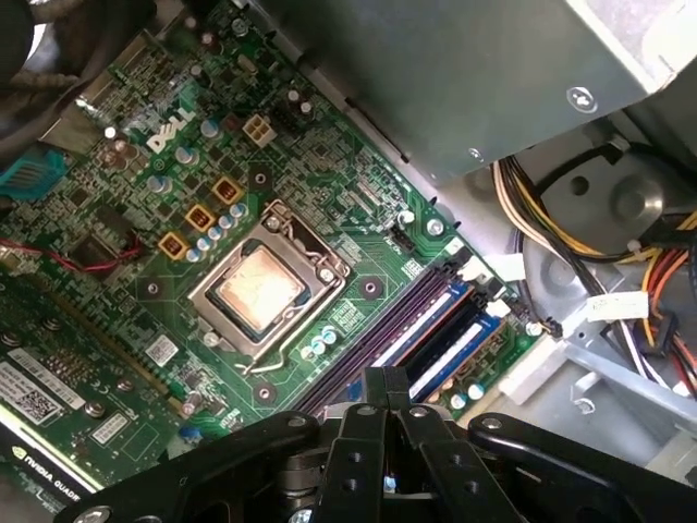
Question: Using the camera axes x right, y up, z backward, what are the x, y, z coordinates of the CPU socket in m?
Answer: [-0.032, -0.004, -0.206]

